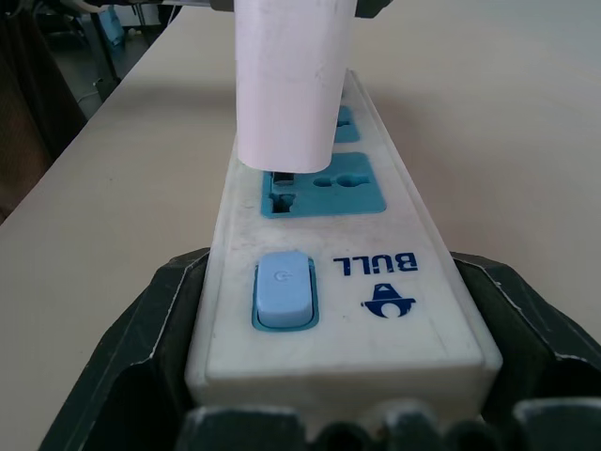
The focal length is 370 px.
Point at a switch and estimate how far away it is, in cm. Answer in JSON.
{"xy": [281, 287], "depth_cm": 7.2}
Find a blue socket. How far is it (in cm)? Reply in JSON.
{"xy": [323, 189], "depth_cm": 10.1}
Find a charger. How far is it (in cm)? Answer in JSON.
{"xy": [292, 79], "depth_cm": 7.4}
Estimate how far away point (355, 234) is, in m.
0.087
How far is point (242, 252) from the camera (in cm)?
8.4
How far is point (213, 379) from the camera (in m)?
0.061
